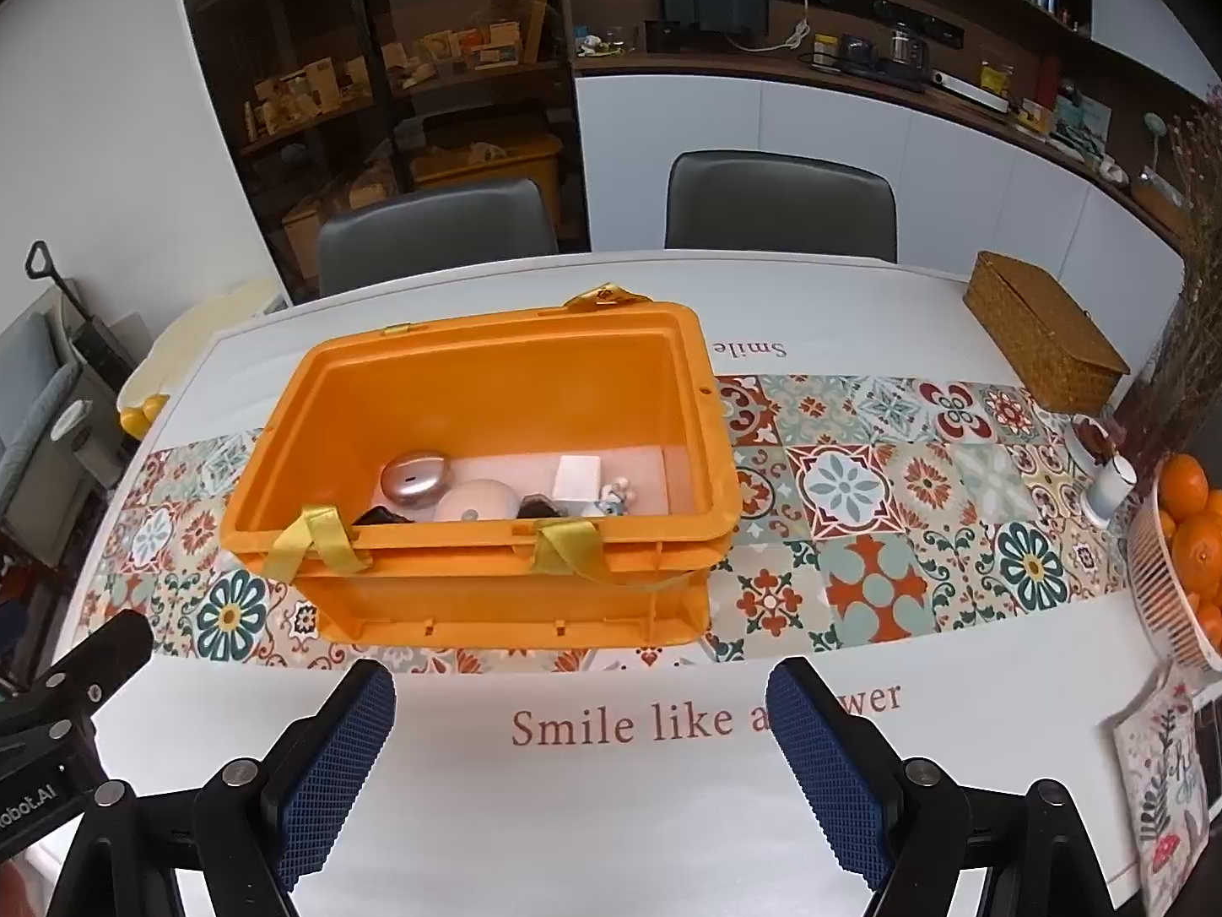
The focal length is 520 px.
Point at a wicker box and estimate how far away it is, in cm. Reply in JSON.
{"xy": [996, 294], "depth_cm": 49.4}
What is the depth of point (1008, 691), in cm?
28.9
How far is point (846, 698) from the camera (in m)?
0.31
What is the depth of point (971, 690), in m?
0.30
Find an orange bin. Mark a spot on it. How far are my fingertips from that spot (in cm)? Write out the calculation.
Where the fingertips would meet: pixel (584, 667), depth ≈ 12.9 cm
Orange bin: pixel (570, 377), depth ≈ 37.5 cm
Ahead = object depth - fingertip depth = 37.5 - 12.9 = 24.6 cm
Right of the fingertips ≈ -0.9 cm
Down from the fingertips ≈ -14.4 cm
Straight-line distance = sqrt(ahead^2 + right^2 + down^2) = sqrt(24.6^2 + (-0.9)^2 + (-14.4)^2) = 28.5 cm
